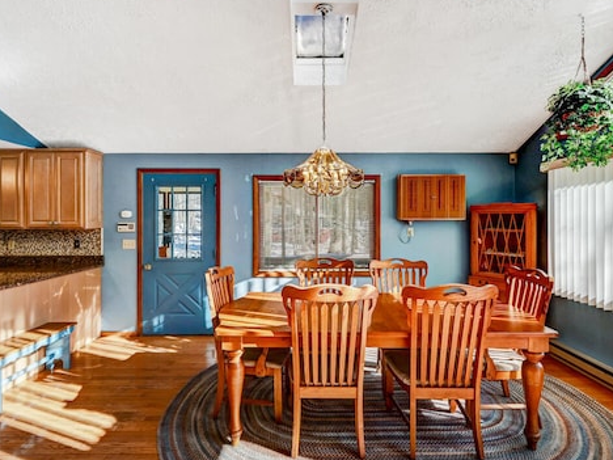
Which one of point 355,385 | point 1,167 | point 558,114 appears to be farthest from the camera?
point 1,167

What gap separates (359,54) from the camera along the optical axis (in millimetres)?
3067

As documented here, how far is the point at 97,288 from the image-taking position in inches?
178

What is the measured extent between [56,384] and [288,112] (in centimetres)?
318

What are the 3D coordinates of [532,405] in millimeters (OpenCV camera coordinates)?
(1342, 1041, 2353)

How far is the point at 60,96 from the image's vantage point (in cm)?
347

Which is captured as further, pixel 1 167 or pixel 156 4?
pixel 1 167

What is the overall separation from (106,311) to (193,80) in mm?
2938

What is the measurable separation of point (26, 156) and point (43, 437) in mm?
2937

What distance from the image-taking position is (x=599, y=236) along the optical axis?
331cm

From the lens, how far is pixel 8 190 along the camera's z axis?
4099 mm

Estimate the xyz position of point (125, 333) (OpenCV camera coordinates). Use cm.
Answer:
(-216, 122, 462)

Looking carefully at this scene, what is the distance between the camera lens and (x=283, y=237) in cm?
474

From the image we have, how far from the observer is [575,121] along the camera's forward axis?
8.61 ft

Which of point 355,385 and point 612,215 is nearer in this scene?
point 355,385

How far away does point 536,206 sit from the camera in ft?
13.5

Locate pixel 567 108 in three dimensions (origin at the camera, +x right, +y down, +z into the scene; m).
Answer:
(1.78, -0.83, 2.64)

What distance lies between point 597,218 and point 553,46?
1.47 m

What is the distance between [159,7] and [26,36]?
3.47 feet

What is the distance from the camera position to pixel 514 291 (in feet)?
10.3

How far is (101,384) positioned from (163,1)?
3019 mm

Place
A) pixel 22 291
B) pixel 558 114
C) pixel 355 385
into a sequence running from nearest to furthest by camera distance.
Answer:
1. pixel 355 385
2. pixel 558 114
3. pixel 22 291

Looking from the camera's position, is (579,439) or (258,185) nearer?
(579,439)
